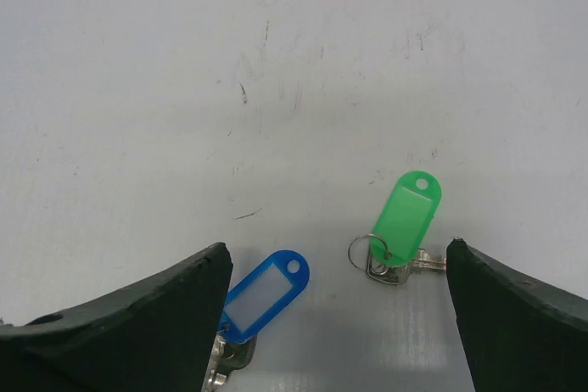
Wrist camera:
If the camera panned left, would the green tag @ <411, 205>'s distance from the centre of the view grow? yes
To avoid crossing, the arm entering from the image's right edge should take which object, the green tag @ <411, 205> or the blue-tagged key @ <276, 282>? the green tag
